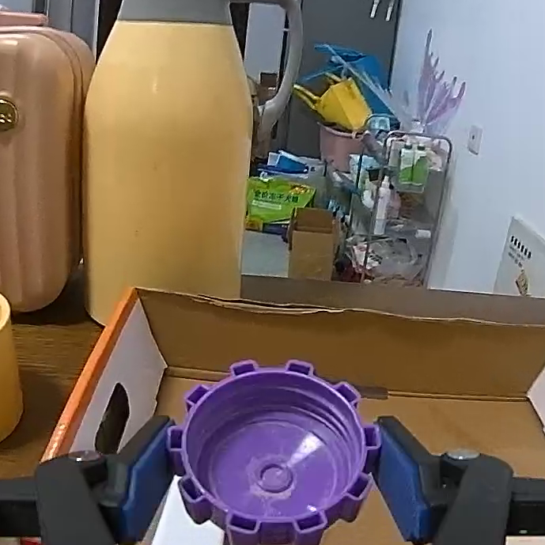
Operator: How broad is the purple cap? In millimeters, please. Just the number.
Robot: 49
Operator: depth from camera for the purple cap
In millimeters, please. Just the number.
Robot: 151
